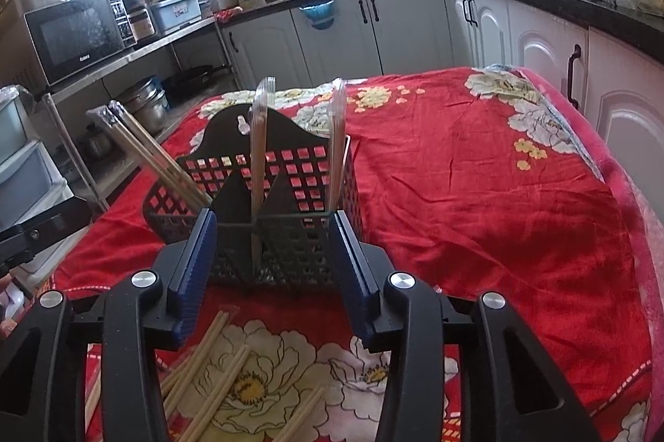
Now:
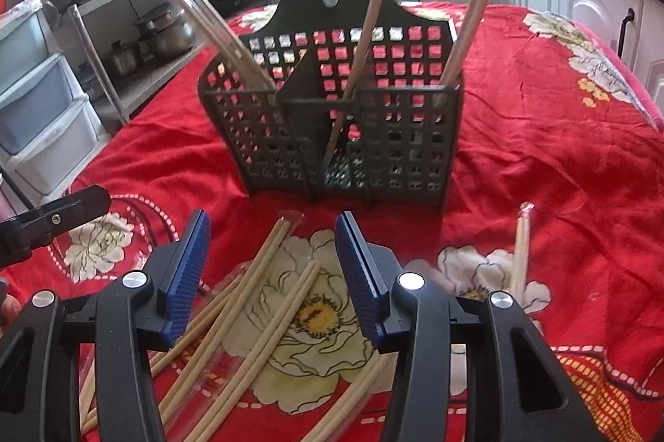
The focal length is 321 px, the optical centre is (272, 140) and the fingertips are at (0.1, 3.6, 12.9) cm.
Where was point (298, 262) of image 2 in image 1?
[234, 345]
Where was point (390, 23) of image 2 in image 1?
[296, 145]
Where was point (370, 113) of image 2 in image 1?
[273, 233]
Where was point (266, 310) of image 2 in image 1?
[209, 383]
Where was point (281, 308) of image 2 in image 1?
[220, 381]
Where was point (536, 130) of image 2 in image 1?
[456, 212]
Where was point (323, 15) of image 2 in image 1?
[241, 141]
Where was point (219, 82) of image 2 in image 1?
[161, 202]
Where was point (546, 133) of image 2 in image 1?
[467, 212]
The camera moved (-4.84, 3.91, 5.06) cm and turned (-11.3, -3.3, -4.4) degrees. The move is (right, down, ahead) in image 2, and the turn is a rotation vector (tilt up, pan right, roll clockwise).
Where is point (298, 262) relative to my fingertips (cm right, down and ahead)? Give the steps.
In image 1: (234, 345)
Lens distortion: too large to triangulate
Depth by eye ≈ 21.4 cm
Right of the camera ≈ 1.8 cm
Down from the camera ≈ 8.6 cm
From the fingertips = (right, down, depth) - fingertips = (1.8, 8.6, 21.4) - (0.1, 3.6, 12.9) = (1.7, 5.0, 8.5) cm
Between the fingers? no
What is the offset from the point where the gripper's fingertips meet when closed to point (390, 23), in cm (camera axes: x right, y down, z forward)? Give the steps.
In image 1: (296, 145)
Lens distortion: too large to triangulate
Depth by eye ≈ 21.1 cm
Right of the camera ≈ 8.5 cm
Down from the camera ≈ -8.5 cm
From the fingertips = (right, down, depth) - fingertips = (8.5, -8.5, 21.1) - (0.1, 3.6, 12.9) = (8.4, -12.1, 8.2) cm
Between the fingers? no
